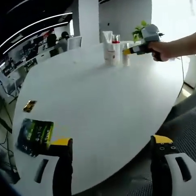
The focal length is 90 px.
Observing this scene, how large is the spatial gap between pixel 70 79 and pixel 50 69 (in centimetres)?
29.9

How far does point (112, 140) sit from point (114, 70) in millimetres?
316

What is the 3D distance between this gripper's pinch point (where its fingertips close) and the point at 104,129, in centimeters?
6.8

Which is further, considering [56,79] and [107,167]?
[56,79]

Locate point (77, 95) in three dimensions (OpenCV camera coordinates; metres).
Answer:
(-0.069, -0.009, 0.284)

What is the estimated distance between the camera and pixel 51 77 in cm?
42.3

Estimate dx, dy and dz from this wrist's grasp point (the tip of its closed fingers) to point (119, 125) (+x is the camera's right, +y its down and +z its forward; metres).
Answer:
(0.030, 0.013, 0.066)

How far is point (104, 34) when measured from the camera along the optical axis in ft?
1.05

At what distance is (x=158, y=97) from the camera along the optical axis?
232 mm

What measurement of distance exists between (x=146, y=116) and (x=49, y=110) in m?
0.29

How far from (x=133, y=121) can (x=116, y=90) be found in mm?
119

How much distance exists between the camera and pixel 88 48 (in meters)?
0.86

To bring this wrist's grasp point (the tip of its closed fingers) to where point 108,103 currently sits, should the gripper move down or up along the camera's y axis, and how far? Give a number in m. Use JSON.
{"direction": "up", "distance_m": 0.035}

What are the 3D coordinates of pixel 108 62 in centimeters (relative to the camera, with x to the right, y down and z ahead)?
(4.9, -18.1, 41.7)

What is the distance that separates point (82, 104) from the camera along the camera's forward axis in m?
0.25

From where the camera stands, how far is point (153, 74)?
0.33 metres

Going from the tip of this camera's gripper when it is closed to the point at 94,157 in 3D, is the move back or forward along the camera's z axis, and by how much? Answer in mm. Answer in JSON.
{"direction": "forward", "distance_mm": 21}

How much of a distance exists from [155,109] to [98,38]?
3182 millimetres

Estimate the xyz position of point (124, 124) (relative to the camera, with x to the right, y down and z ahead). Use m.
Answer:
(0.060, 0.063, 0.188)

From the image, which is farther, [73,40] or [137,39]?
[73,40]

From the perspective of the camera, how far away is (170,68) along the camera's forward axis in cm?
38.8

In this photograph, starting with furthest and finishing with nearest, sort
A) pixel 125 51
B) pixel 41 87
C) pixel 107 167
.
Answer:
pixel 41 87 > pixel 125 51 > pixel 107 167

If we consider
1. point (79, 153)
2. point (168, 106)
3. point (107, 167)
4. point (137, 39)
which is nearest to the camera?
point (107, 167)

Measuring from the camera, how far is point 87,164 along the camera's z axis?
0.441 feet

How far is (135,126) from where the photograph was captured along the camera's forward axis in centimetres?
17.9

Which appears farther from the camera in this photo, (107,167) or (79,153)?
(79,153)

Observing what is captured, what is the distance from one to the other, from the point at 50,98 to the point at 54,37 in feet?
14.21
